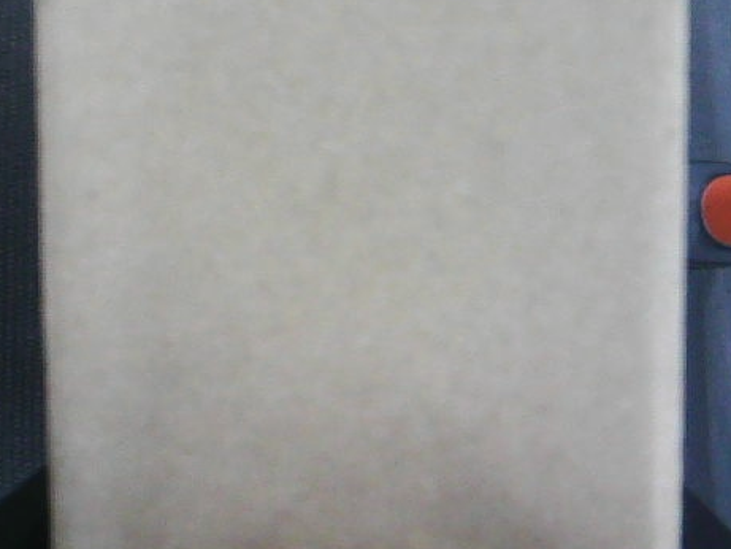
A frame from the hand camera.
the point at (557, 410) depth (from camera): 73mm.
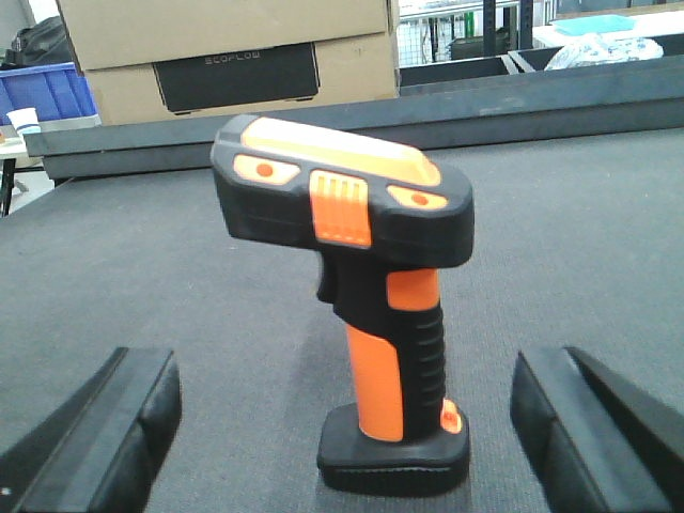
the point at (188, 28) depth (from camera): 769mm.
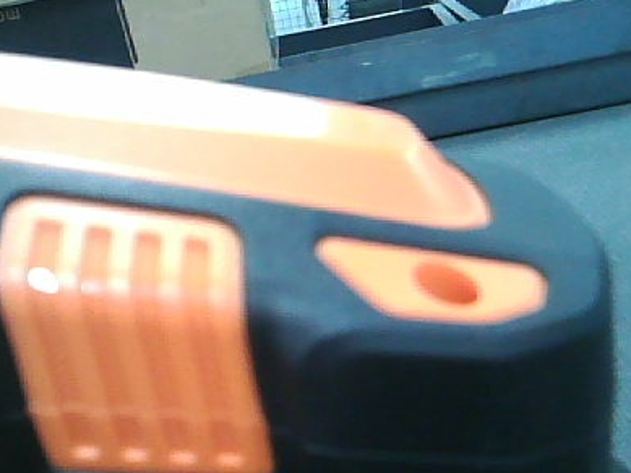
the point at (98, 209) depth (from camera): 73mm.
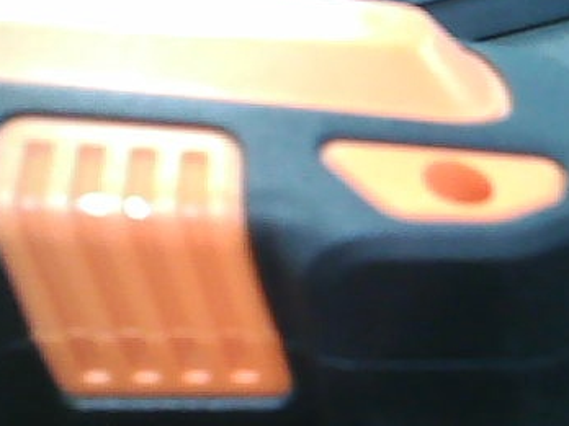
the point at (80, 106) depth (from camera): 70mm.
